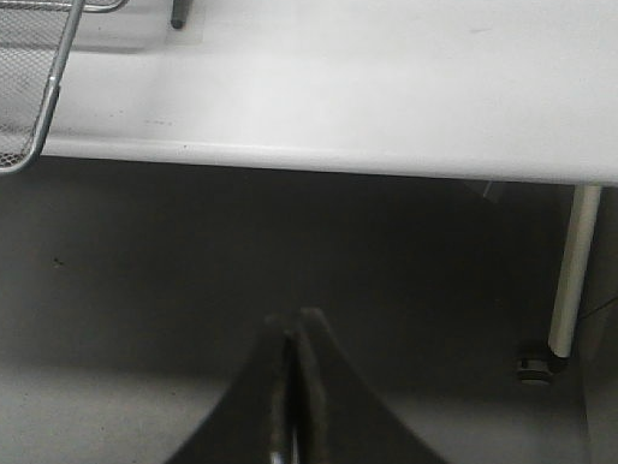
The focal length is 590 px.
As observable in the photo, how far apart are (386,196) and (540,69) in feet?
2.369

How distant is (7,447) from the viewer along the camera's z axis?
104.4cm

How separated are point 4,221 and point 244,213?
0.494 metres

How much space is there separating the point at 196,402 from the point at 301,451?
1029 millimetres

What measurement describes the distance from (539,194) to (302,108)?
1.723ft

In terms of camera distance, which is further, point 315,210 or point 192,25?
point 315,210

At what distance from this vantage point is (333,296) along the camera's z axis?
1124mm

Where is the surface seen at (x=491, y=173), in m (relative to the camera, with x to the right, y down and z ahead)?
(0.132, -0.043, 0.435)

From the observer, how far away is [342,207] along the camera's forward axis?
1.184 metres

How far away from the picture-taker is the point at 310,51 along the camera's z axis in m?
0.472

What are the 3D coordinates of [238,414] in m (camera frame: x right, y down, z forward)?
(-0.009, 0.024, 0.079)

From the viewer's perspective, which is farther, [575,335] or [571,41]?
[575,335]

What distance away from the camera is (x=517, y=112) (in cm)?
44.9

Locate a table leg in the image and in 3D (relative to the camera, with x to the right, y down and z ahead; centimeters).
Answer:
(564, 273), at (37.4, 6.0, 89.3)

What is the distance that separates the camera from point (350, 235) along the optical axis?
1.164m

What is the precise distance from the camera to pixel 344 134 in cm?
44.3

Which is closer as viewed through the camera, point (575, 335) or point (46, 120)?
point (46, 120)

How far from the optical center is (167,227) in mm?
1177
